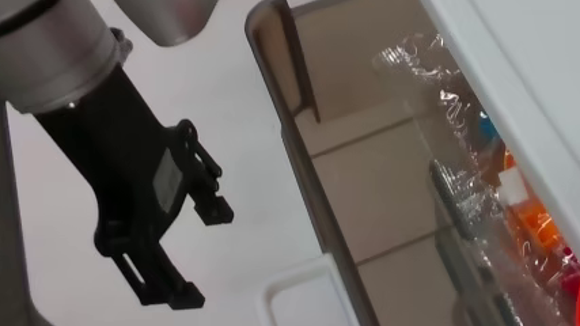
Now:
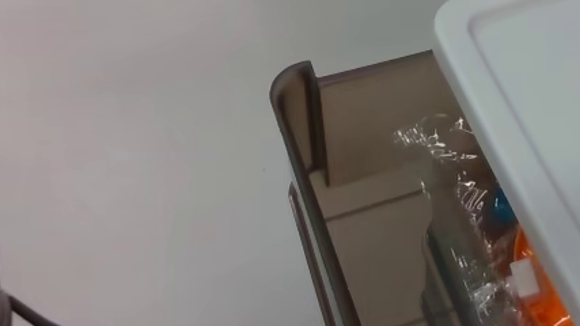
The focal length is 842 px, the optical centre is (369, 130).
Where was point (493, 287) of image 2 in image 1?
[481, 195]
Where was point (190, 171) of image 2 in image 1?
[202, 135]
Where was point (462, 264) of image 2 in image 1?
[449, 176]
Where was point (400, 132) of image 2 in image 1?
[382, 57]
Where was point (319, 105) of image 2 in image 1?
[299, 36]
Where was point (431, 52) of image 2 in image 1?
out of view
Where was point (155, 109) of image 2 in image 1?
[164, 78]
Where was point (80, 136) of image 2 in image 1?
hidden
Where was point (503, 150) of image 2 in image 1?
[474, 55]
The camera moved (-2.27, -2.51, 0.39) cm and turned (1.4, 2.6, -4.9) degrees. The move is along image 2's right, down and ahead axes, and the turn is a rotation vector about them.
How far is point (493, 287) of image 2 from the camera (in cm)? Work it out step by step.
In image 1: (481, 195)
Lens distortion: small
Without the rotation = (481, 195) rotated by (-1.4, -2.6, 4.9) degrees = (436, 223)
Shift in y = 223 − 287 = -64 px
Pixels from centre = 223 − 130 = 93 px
Depth = (focal length × move down − pixels from centre × move ahead) / shift = (842 × (-2.51) − 93 × 0.39) / (-64) = (-2113.42 − 36.27) / (-64) = -2149.69 / (-64) = 33.6 cm
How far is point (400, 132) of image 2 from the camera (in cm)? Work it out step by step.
In image 1: (382, 57)
Lens distortion: small
Without the rotation = (382, 57) rotated by (-1.4, -2.6, 4.9) degrees = (349, 77)
Shift in y = 77 − 132 = -55 px
Pixels from centre = 77 − 130 = -53 px
Depth = (focal length × move down − pixels from centre × move ahead) / shift = (842 × (-2.51) − (-53) × 0.39) / (-55) = (-2113.42 − (-20.67)) / (-55) = -2092.75 / (-55) = 38.0 cm
